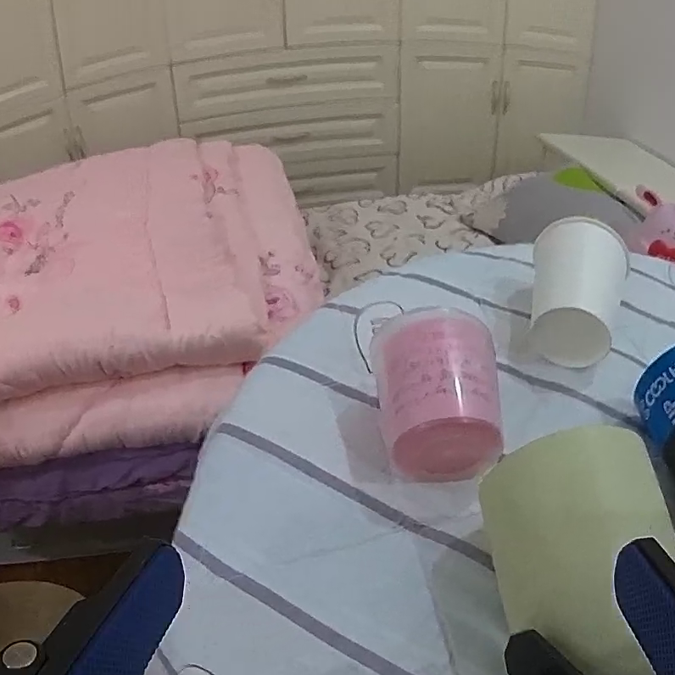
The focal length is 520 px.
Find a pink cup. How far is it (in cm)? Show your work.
Position in the image: (432, 360)
Endpoints: (427, 310), (447, 480)
Apparent span = √((447 - 427)² + (480 - 310)²) = 171 px
Actual span ≈ 8.5 cm
Distance = focal length × actual span / apparent span = 520 × 8.5 / 171 = 25.8 cm
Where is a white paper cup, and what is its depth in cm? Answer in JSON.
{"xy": [578, 253], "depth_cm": 31.7}
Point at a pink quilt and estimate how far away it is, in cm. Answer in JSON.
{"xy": [93, 303], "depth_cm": 65.5}
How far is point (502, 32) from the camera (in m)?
1.54
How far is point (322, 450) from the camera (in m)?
0.27
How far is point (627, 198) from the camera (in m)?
1.21
